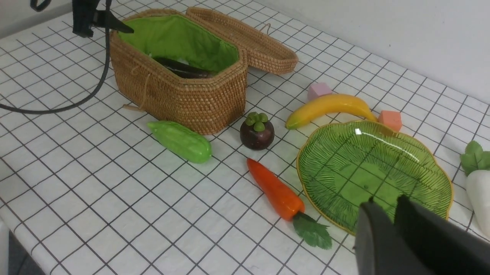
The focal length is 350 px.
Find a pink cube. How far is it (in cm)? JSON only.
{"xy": [319, 89], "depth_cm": 72.4}
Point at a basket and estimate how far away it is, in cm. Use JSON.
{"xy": [201, 102], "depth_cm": 59.2}
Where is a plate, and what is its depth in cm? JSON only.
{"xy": [363, 161], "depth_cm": 64.0}
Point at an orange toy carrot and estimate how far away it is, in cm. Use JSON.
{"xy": [288, 205], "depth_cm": 52.5}
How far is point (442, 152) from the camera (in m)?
0.666
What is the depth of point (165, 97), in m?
0.611
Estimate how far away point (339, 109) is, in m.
0.715
